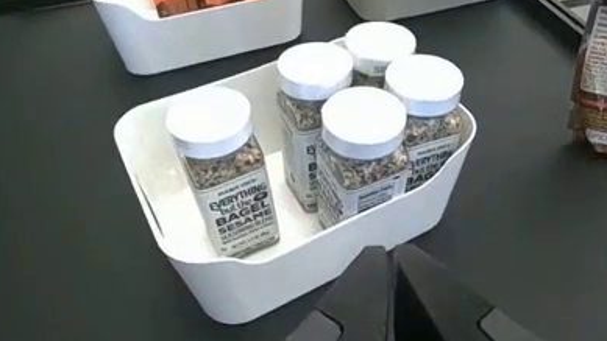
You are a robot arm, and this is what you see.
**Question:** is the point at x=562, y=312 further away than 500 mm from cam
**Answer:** no

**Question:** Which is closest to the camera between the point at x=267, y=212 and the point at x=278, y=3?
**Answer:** It's the point at x=267, y=212.

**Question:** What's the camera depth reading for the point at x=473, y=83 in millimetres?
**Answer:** That's 451 mm.

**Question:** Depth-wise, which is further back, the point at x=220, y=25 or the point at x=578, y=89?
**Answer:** The point at x=220, y=25, it's more distant.

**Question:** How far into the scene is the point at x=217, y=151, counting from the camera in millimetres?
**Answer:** 254 mm or so.

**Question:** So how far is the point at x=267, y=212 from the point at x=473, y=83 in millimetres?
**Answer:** Approximately 255 mm.

